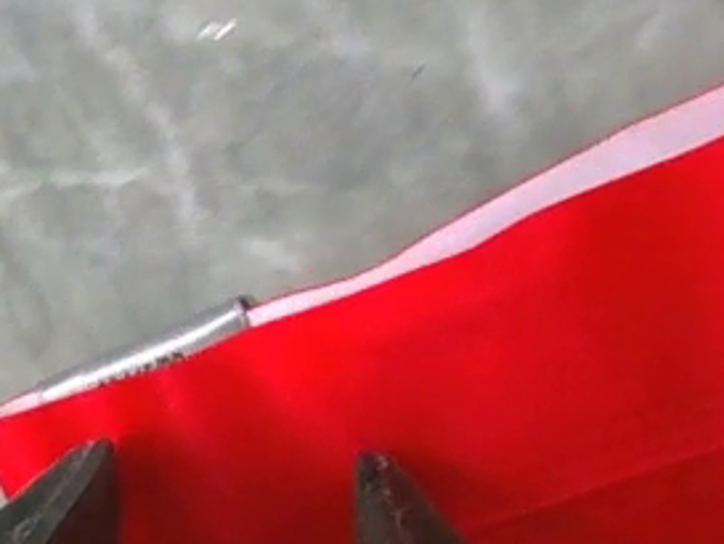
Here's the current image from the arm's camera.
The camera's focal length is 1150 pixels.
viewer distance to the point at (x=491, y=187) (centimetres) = 14
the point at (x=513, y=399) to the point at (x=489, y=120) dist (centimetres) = 3
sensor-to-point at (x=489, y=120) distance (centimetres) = 14
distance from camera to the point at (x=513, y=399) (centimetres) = 14
